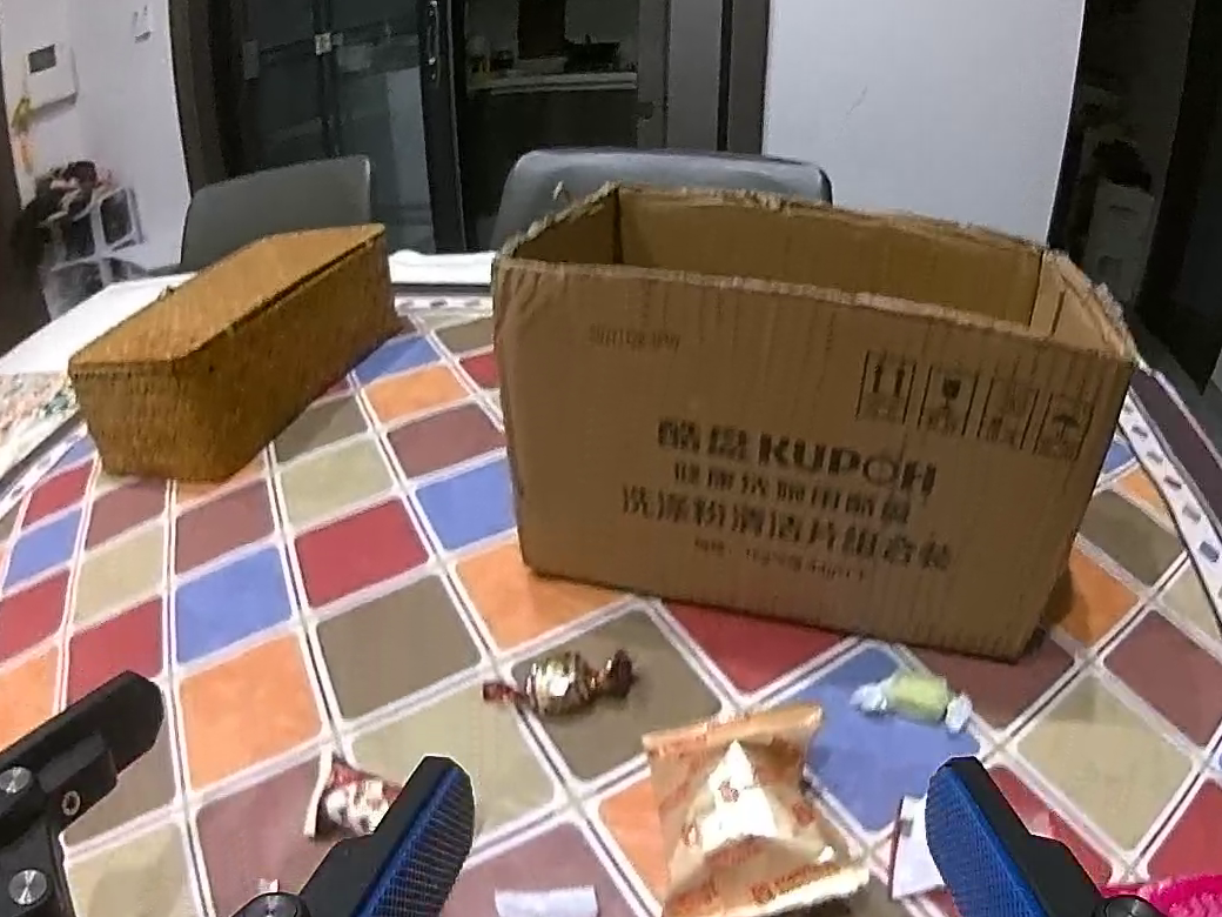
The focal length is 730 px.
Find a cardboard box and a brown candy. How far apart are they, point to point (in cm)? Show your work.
Cardboard box: pixel (770, 405), depth ≈ 24.2 cm
Brown candy: pixel (561, 681), depth ≈ 26.5 cm
Difference across the image ≈ 12.3 cm
Depth difference = 26.5 - 24.2 = 2.3 cm
Total distance = √(difference across the image² + depth difference²) = √(12.3² + 2.3²) = 12.5 cm
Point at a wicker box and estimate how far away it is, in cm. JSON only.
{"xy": [202, 379], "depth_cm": 34.9}
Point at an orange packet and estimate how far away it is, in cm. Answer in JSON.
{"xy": [750, 845], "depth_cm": 20.2}
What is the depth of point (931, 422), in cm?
23.0
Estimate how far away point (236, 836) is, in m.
0.218
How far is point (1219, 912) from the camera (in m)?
0.169
